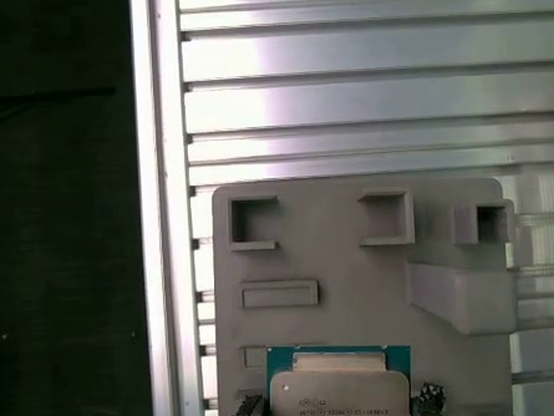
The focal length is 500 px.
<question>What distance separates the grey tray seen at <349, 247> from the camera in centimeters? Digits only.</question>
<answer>36.3</answer>
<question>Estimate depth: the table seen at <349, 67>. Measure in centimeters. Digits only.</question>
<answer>37.8</answer>
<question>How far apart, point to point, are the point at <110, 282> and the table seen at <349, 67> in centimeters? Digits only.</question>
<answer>98.7</answer>
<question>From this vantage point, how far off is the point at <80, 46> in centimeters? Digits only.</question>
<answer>124.7</answer>
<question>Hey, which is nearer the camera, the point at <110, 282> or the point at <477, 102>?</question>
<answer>point at <477, 102></answer>
